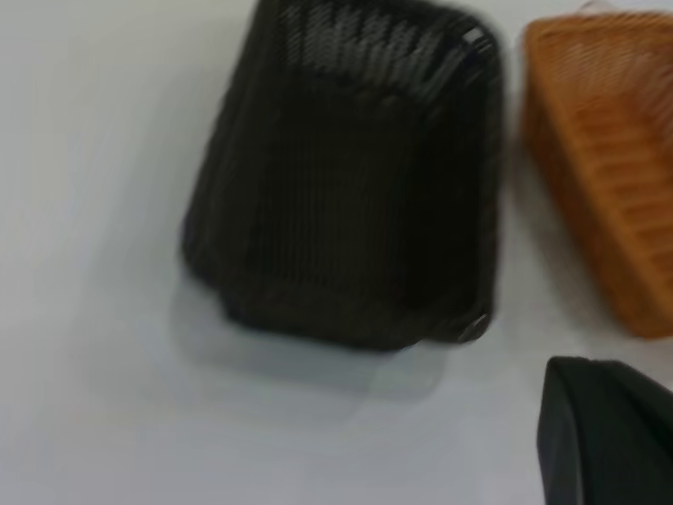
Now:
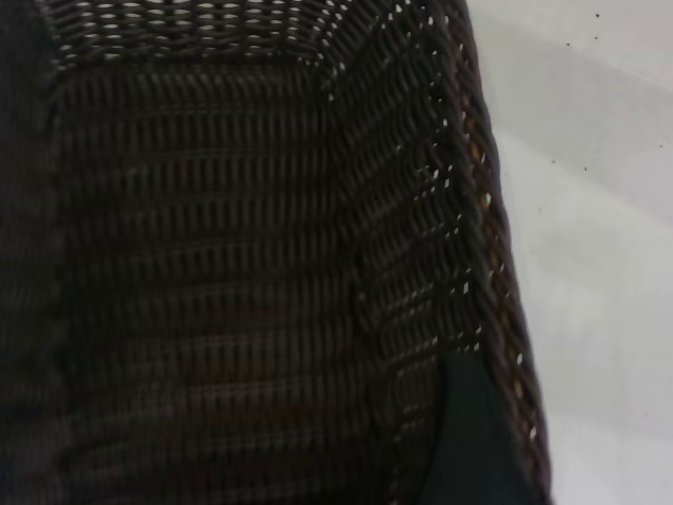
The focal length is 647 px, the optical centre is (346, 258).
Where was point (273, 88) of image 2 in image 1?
[364, 120]
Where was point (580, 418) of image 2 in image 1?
[530, 325]
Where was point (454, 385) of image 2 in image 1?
on the gripper
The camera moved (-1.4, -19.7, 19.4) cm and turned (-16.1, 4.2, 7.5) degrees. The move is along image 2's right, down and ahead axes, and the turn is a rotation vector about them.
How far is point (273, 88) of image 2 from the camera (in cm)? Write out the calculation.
Same point in image 1: (364, 120)
Lens distortion: small
With the camera's turn undone = (364, 120) rotated by (16.1, -4.2, -7.5) degrees = (283, -86)
Parallax in y = -86 - 88 = -174 px
Pixels from centre = -86 - 258 = -344 px
Depth = (focal length * move down - pixels from centre * move ahead) / parallax = (647 * (-19.7) - (-344) * 19.4) / (-174) = (-12745.9 - (-6673.6)) / (-174) = -6072.3 / (-174) = 34.9 cm
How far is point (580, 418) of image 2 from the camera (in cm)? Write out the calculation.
Same point in image 1: (530, 325)
Lens distortion: small
With the camera's turn undone = (530, 325) rotated by (16.1, -4.2, -7.5) degrees = (477, 121)
Parallax in y = 121 - 418 = -297 px
Pixels from centre = 121 - 258 = -137 px
Depth = (focal length * move down - pixels from centre * move ahead) / parallax = (647 * (-19.7) - (-137) * 19.4) / (-297) = (-12745.9 - (-2657.8)) / (-297) = -10088.1 / (-297) = 34.0 cm
